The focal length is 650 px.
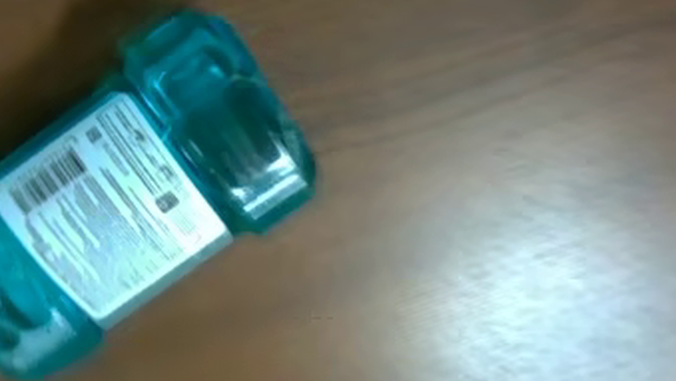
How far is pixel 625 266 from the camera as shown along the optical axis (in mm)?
316

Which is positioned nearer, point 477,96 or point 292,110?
point 292,110

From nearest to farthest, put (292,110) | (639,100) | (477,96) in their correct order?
(292,110) → (477,96) → (639,100)

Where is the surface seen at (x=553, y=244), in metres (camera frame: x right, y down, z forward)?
(0.096, 0.025, 0.302)

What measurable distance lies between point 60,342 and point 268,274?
88 millimetres

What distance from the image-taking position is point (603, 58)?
11.36 inches

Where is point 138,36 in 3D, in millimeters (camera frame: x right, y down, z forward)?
(-72, -55, 231)

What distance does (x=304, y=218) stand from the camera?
0.265m

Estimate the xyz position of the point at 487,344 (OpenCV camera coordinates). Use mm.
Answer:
(69, 72, 304)

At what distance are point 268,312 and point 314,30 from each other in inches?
4.49

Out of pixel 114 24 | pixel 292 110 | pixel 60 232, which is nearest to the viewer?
pixel 60 232

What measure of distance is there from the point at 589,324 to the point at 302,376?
14.1 cm

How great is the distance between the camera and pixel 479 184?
28.5 centimetres

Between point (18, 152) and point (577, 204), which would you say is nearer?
point (18, 152)

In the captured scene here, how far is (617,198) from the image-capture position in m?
0.306

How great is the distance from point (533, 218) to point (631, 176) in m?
0.049

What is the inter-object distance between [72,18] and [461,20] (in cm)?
14.7

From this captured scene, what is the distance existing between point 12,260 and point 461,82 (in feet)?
0.599

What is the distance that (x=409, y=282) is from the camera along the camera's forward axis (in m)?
0.285

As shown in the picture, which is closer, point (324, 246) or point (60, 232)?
point (60, 232)

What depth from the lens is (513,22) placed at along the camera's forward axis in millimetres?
273

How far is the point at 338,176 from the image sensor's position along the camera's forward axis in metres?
0.266

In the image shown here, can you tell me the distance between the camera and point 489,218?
0.290 metres
